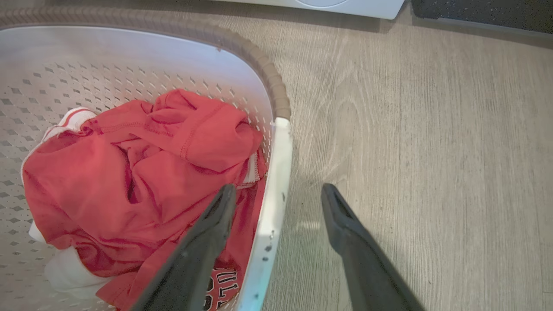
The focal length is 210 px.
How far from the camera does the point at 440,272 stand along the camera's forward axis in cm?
24.9

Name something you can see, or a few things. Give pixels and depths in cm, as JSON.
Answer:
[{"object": "dark mat", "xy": [475, 13], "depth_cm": 26.9}]

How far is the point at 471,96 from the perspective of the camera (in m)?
0.32

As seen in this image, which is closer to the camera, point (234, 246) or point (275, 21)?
point (234, 246)

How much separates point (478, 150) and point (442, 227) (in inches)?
5.01

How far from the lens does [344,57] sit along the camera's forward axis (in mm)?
346

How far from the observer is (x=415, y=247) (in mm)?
259

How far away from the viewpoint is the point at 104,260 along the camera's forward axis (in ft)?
0.67

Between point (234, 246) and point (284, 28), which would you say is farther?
point (284, 28)

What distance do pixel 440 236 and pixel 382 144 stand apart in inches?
5.39

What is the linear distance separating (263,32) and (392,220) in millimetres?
350

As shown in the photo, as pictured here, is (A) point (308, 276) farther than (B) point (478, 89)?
No

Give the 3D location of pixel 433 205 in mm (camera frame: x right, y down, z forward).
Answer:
(209, 68, 274)

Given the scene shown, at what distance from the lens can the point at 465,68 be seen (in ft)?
1.09

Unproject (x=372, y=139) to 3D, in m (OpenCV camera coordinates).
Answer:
(0.139, -0.021, 0.305)

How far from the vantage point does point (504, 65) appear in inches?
13.10

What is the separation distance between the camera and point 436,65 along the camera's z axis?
1.102ft

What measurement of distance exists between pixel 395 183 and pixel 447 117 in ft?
0.44
